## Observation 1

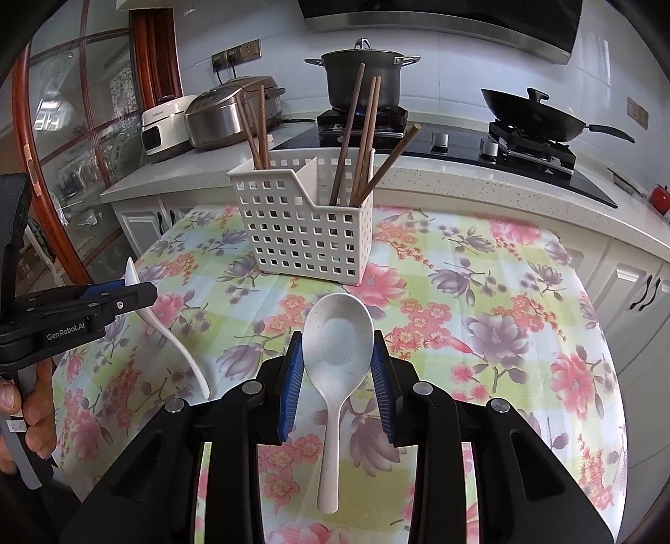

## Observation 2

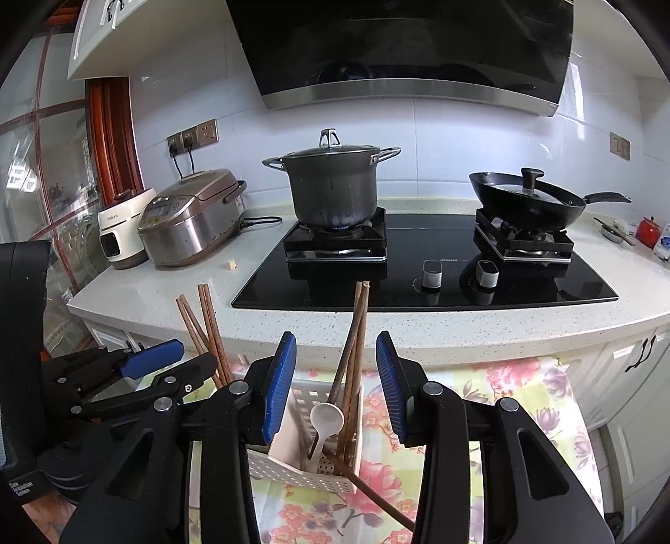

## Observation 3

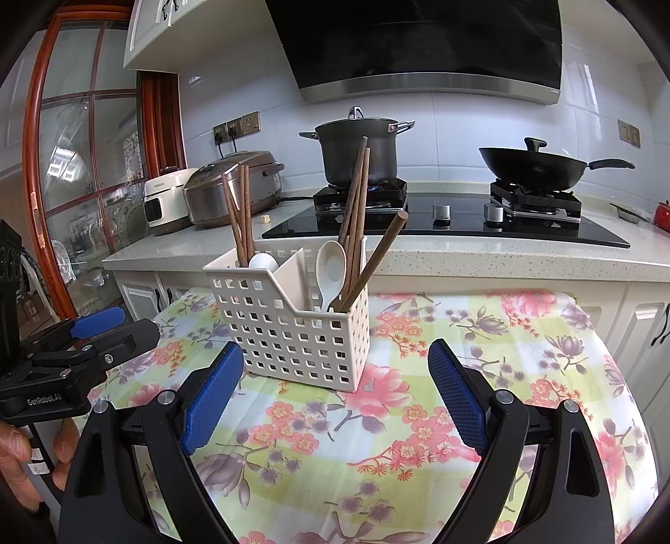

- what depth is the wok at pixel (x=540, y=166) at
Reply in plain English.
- Looks like 384 mm.
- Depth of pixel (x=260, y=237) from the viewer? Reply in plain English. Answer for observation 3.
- I'd say 520 mm.
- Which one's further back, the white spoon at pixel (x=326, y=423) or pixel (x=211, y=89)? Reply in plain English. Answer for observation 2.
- Looks like pixel (x=211, y=89).
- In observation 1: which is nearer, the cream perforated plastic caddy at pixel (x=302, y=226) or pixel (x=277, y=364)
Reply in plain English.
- Going with pixel (x=277, y=364).
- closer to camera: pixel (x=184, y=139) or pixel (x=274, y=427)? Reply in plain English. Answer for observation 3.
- Closer: pixel (x=274, y=427)
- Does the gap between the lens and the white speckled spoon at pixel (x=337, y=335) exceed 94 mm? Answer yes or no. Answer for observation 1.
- yes
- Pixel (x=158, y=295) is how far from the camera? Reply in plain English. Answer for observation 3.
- 640 mm from the camera.
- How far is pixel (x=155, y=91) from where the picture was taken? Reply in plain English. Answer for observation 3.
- Roughly 833 mm.
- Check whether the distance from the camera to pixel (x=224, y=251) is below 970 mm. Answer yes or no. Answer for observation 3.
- yes
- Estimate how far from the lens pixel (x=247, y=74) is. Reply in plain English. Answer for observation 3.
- The camera is 805 mm from pixel (x=247, y=74).
